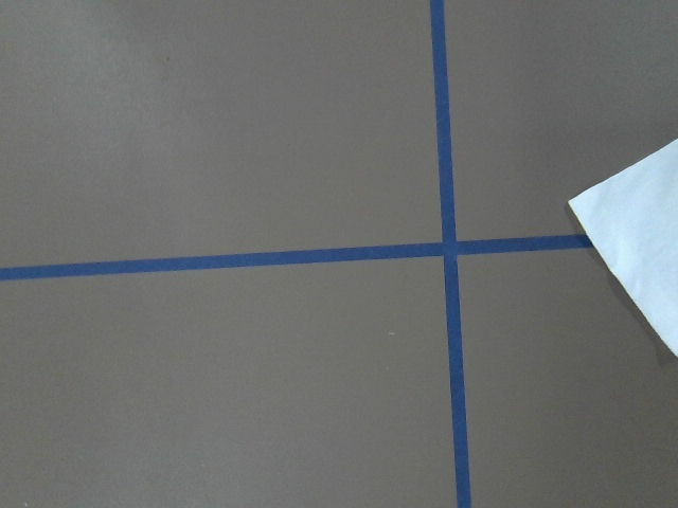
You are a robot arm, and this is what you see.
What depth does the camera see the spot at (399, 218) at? 363 mm
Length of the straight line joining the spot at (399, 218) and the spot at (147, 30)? 247 mm
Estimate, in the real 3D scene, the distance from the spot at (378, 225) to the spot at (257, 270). 97 mm
